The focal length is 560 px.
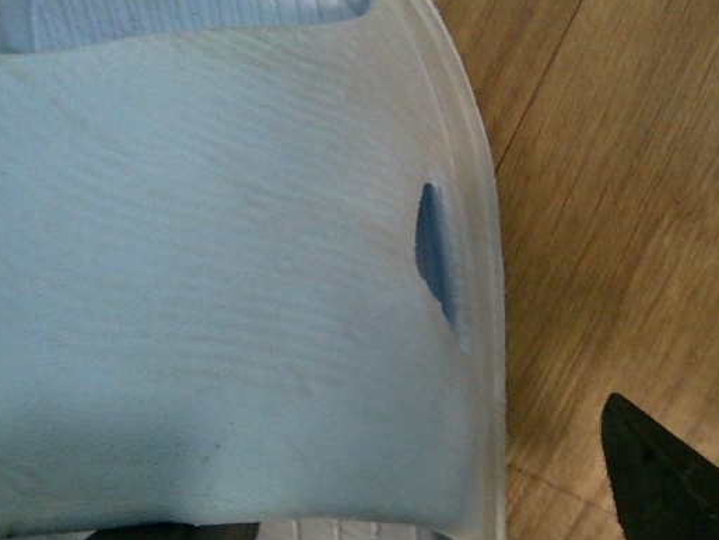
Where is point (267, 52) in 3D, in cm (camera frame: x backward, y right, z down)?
(-8.5, -1.4, -3.3)

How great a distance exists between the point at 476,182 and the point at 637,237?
0.04 meters

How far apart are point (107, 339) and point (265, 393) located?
2.1 cm

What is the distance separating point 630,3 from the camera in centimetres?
12.7

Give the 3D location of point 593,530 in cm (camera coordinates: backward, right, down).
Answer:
(-12.7, 5.6, 6.2)

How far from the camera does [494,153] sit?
0.13 metres

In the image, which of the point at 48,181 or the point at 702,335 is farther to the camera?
the point at 702,335

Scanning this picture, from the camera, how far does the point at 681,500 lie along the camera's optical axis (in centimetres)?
7.2

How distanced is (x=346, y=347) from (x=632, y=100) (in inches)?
3.85

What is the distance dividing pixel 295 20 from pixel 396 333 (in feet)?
0.24

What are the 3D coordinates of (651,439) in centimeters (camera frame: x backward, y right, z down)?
(-8.1, 4.5, 2.6)

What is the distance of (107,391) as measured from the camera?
0.230ft

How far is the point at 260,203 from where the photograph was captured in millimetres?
77

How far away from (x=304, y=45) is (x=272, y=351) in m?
0.05

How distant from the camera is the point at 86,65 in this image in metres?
0.08

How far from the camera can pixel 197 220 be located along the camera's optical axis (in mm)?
75

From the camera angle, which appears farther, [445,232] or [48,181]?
[445,232]

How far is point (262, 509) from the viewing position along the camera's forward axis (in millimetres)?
69

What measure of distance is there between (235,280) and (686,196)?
10.7 cm

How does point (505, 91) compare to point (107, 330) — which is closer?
point (107, 330)

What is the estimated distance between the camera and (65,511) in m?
0.07
